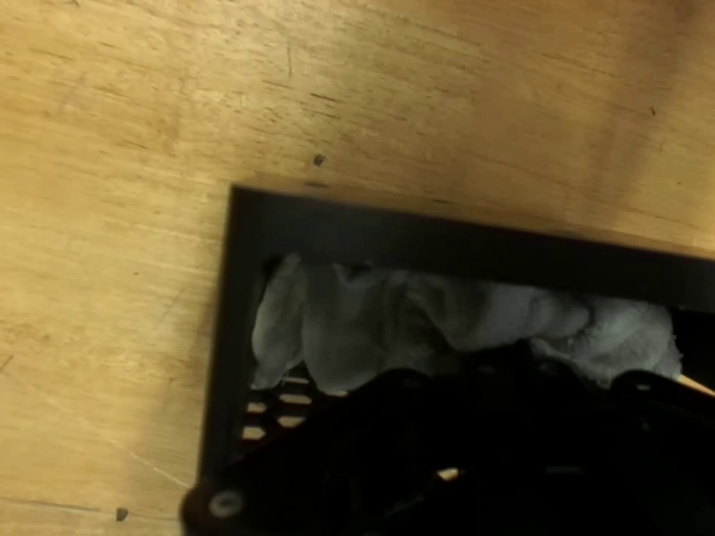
> Estimate the camera's range to the spot at pixel (x=602, y=219). (in inches) Digits only.
9.5
> the depth at the spot at pixel (x=174, y=160) in inches? Digits only.
8.3
> Distance of the spot at pixel (x=514, y=201) relative to the spot at pixel (x=179, y=72) in inches? Digits only.
5.6
> Along the viewing direction, how far away is the spot at pixel (x=133, y=89) in inches? Digits only.
8.1
> How far into the scene is the spot at pixel (x=191, y=67), counting from the camera in inches? Digits only.
8.1
> Any idea how far the spot at pixel (x=174, y=160) is from the spot at pixel (x=191, y=67) in inches? Digits only.
1.4
> How far from the camera would you say the spot at pixel (x=173, y=406) is in inches? Digits only.
9.0
